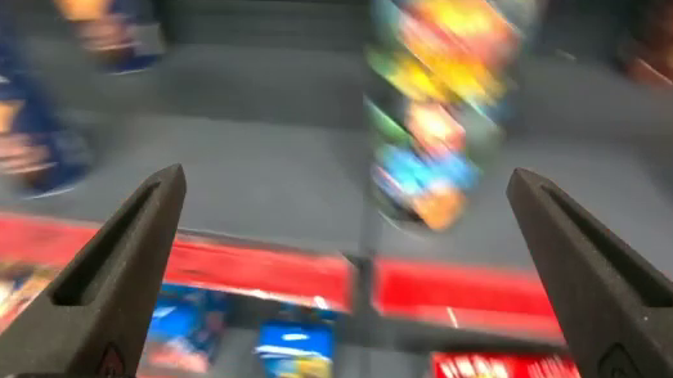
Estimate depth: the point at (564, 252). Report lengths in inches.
approx. 3.9 inches
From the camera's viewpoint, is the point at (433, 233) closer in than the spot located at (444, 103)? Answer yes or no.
no
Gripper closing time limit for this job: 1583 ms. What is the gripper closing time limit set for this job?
1583 ms
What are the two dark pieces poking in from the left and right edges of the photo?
Gripper fingers
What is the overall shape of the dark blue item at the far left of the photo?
Roughly cylindrical
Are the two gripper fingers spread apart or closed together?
Spread apart
